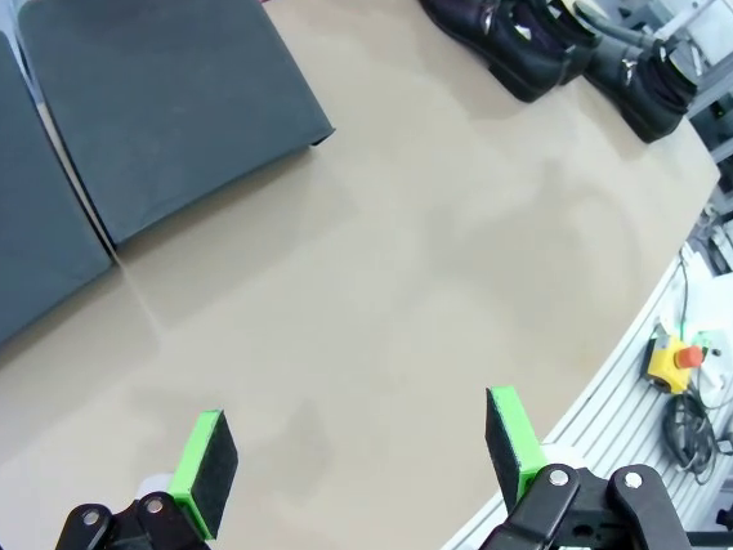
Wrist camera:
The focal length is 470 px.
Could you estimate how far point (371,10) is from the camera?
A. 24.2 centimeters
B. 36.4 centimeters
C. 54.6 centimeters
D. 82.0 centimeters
C
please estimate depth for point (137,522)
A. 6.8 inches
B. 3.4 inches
B
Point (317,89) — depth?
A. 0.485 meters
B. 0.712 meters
A
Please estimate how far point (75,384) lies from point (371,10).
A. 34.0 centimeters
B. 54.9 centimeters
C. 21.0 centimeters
B
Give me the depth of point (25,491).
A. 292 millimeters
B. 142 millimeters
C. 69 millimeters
A
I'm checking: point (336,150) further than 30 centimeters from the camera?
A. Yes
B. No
A
